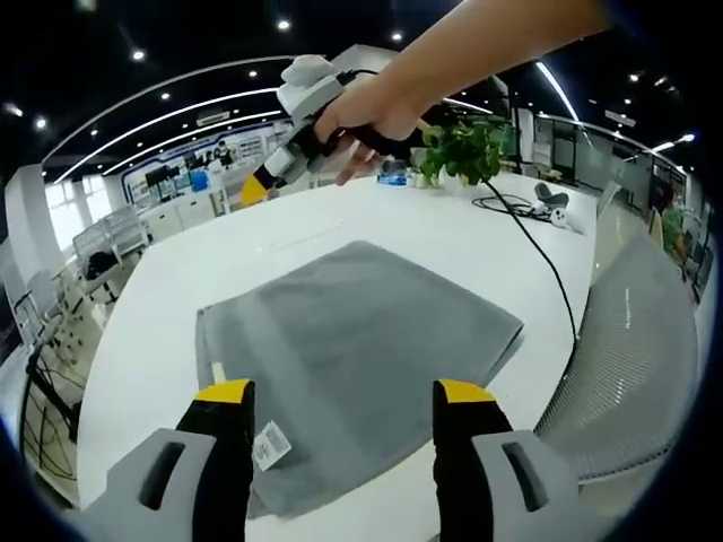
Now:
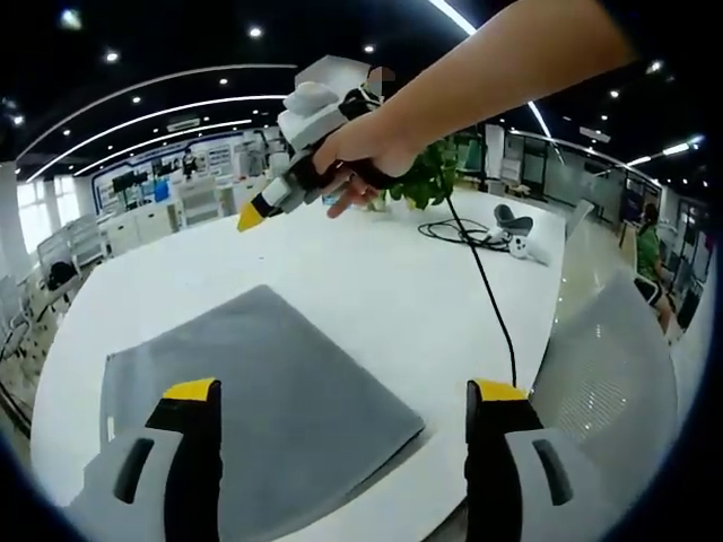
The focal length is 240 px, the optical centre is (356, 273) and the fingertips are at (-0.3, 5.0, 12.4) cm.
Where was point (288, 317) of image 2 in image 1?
[387, 260]
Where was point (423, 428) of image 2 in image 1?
[521, 327]
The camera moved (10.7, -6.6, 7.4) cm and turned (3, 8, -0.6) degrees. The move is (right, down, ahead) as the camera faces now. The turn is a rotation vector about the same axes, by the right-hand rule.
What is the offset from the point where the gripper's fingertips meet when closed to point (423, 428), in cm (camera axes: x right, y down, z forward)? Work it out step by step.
In image 1: (521, 327)
Lens distortion: too large to triangulate
Estimated depth ≈ 19.0 cm
Right of the camera ≈ 6.5 cm
Down from the camera ≈ 15.0 cm
Offset = (right, down, depth) − fingertips = (6.5, 15.0, 19.0) − (-0.3, 5.0, 12.4) = (6.8, 10.0, 6.6) cm
Between the fingers? no
